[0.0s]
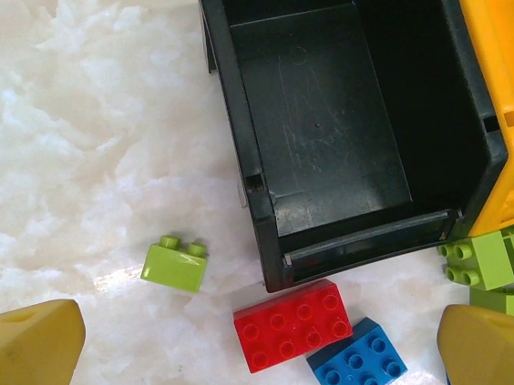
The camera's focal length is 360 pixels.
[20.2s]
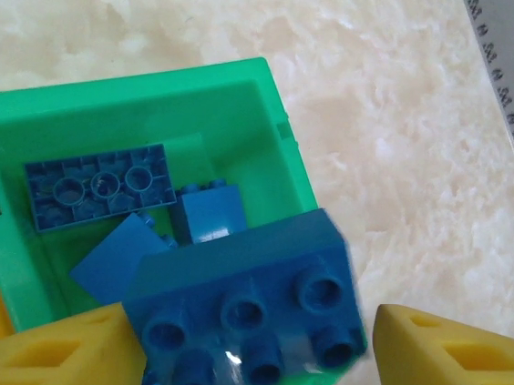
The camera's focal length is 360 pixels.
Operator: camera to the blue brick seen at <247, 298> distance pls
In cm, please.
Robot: 7.3
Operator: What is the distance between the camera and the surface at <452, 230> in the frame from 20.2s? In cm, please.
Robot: 31.8
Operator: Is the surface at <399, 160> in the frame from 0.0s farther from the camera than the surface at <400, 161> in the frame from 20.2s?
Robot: No
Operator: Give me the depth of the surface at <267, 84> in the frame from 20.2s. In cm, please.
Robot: 15.9
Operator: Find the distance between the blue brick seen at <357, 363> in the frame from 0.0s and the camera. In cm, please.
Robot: 20.6
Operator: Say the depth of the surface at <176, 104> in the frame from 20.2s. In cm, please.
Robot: 14.9
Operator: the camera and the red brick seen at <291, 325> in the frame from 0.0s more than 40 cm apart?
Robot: No
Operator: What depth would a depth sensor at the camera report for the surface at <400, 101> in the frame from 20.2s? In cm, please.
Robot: 31.2
